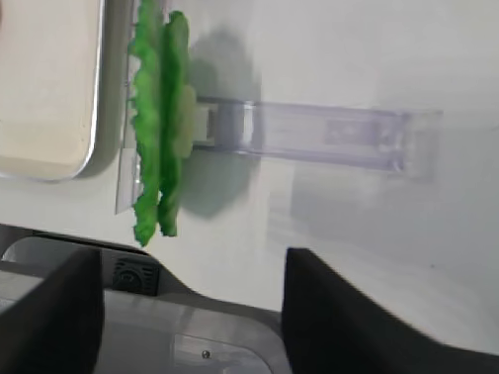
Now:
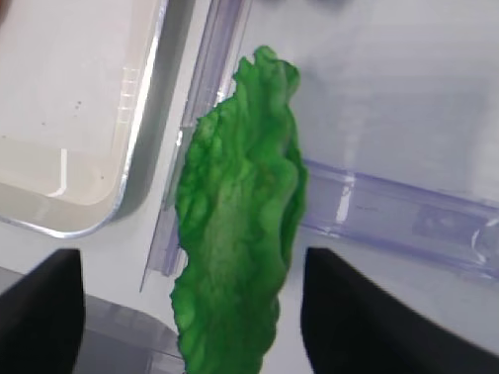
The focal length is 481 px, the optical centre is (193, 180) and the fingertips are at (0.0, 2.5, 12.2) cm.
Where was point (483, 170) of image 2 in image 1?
[370, 84]
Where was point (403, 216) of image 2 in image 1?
[313, 131]
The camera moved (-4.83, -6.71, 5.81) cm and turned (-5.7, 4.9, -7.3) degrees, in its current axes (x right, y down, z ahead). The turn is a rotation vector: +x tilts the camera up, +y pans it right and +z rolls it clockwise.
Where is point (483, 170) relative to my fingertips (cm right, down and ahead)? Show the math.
Same point in image 1: (370, 84)
Lens distortion: small
Corrected for the turn = (370, 84) rotated by (5.7, -4.9, 7.3) degrees = (342, 58)
Disparity in x = 342 − 483 = -141 px
Pixels from centre = 342 − 193 = 149 px
Depth = (focal length × move right − pixels from centre × move ahead) / disparity = (481 × (-4.83) − 149 × 5.81) / (-141) = (-2323.23 − 865.69) / (-141) = -3188.92 / (-141) = 22.6 cm
Right of the camera = (x − centre x) × depth / focal length = (483 − 193) × 22.6 / 481 = 13.6 cm
Down from the camera = (y − centre y) × depth / focal length = (170 − 180) × 22.6 / 481 = -0.5 cm
Offset = (right, down, depth) − fingertips = (13.6, -0.5, 22.6) − (0.0, 2.5, 12.2) = (13.6, -3.0, 10.4) cm
Between the fingers? no
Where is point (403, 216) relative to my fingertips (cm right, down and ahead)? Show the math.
Same point in image 1: (313, 131)
Lens distortion: small
Corrected for the turn = (313, 131) rotated by (5.7, -4.9, 7.3) degrees = (280, 97)
Disparity in x = 280 − 403 = -123 px
Pixels from centre = 280 − 193 = 87 px
Depth = (focal length × move right − pixels from centre × move ahead) / disparity = (481 × (-4.83) − 87 × 5.81) / (-123) = (-2323.23 − 505.47) / (-123) = -2828.7 / (-123) = 23.0 cm
Right of the camera = (x − centre x) × depth / focal length = (403 − 193) × 23.0 / 481 = 10.0 cm
Down from the camera = (y − centre y) × depth / focal length = (216 − 180) × 23.0 / 481 = 1.7 cm
Offset = (right, down, depth) − fingertips = (10.0, 1.7, 23.0) − (0.0, 2.5, 12.2) = (10.0, -0.8, 10.8) cm
Between the fingers? no
